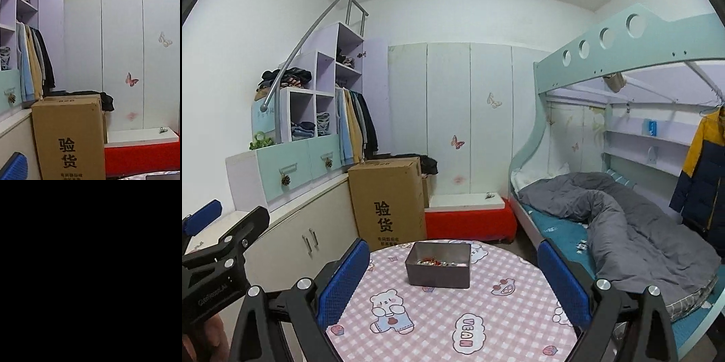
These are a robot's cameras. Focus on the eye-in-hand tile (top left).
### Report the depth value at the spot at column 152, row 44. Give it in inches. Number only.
72.8

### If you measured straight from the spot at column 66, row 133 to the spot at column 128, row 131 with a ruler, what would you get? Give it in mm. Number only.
847

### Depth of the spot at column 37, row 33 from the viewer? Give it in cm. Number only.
163.3

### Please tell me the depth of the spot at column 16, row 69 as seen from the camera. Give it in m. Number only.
1.366

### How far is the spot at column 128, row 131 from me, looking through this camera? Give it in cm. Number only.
192.1

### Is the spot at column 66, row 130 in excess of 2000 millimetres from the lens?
no

